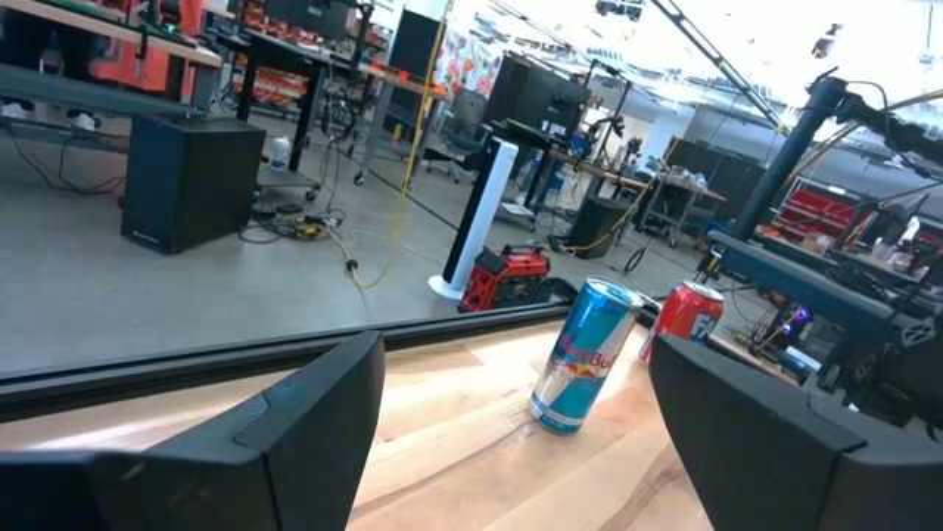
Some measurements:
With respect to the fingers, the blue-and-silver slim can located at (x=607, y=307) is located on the right.
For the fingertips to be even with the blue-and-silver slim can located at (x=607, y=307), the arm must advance 25.0cm.
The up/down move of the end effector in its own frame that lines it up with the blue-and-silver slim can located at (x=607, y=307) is 10.1cm down.
